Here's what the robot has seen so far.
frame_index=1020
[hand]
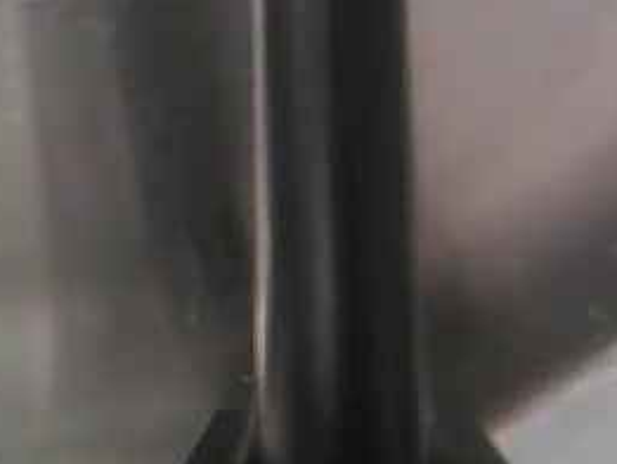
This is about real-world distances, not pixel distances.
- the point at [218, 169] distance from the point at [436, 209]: 27 millimeters
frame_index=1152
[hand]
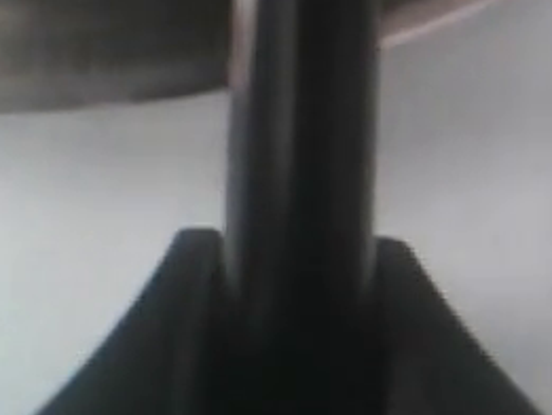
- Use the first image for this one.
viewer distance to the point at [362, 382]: 105 millimeters
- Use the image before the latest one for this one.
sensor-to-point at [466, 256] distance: 142 millimeters
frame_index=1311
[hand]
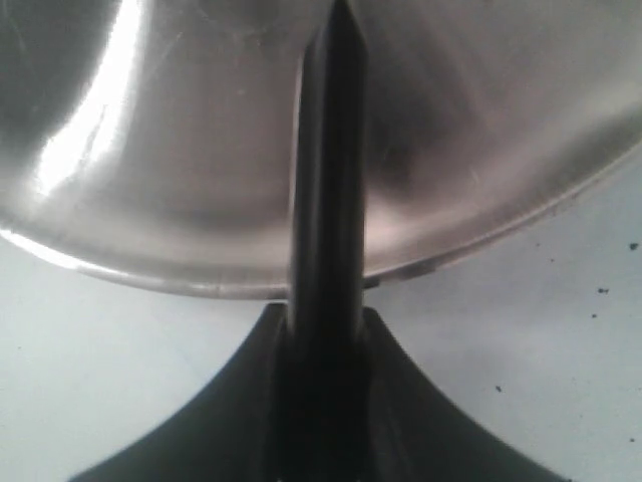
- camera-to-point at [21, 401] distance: 163 millimeters
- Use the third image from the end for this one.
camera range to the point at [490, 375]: 143 millimeters
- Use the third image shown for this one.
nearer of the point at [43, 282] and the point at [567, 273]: the point at [567, 273]
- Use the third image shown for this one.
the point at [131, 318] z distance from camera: 149 millimeters
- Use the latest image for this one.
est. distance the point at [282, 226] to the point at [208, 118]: 33 millimeters
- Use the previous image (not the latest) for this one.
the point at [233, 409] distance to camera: 97 millimeters
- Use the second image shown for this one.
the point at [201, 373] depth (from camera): 89 millimeters
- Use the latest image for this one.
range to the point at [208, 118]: 124 millimeters
